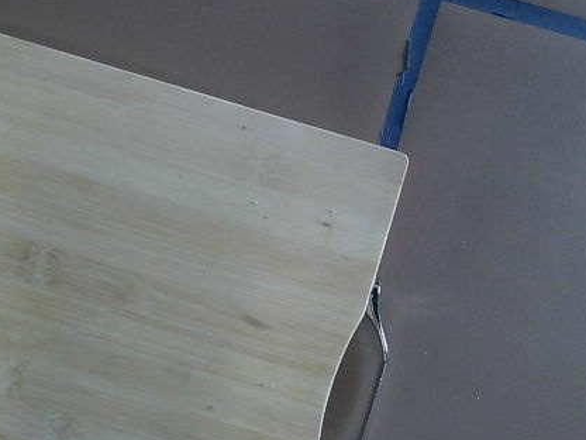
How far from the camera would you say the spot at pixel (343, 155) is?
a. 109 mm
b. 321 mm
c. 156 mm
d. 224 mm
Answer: b.
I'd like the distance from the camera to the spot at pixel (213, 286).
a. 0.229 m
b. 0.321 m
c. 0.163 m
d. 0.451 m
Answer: b.
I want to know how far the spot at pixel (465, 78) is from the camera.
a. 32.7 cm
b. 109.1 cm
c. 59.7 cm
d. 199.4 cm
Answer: a.
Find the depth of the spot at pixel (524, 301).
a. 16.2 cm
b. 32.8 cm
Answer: b.
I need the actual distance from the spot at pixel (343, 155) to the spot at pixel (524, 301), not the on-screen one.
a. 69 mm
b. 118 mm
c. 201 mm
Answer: b.
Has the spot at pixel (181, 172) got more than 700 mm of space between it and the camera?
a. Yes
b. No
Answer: b.
